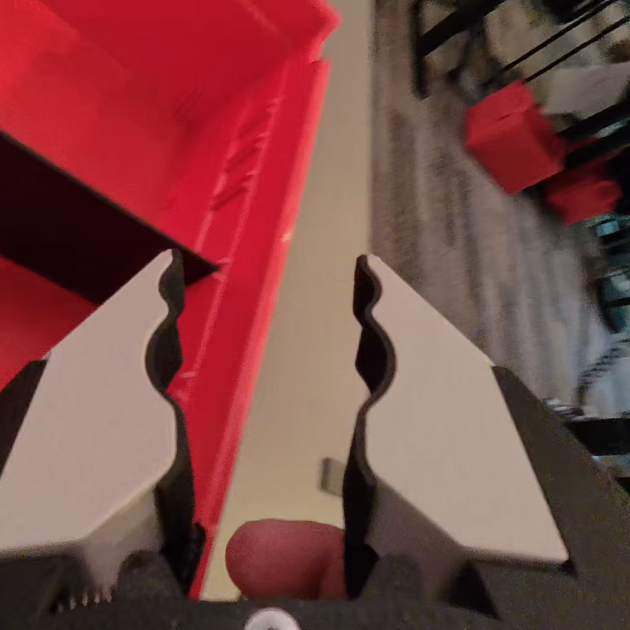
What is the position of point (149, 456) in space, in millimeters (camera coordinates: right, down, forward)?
(-26, 21, 72)

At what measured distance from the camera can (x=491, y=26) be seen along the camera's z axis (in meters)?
3.32

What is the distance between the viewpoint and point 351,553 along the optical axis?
3.84 inches

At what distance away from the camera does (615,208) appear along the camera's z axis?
317.9 cm

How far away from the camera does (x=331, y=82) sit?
41.2 cm

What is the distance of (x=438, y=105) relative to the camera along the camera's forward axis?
2.36 meters

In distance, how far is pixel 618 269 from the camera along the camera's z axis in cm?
368.5

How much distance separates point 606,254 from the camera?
374.5 cm

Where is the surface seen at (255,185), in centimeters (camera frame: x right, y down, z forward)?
(-2.6, -5.3, 19.8)

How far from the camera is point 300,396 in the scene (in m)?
0.29

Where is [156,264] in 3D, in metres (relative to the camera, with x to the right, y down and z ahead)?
(-0.040, -0.012, 0.117)

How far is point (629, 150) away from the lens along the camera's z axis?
9.460 ft
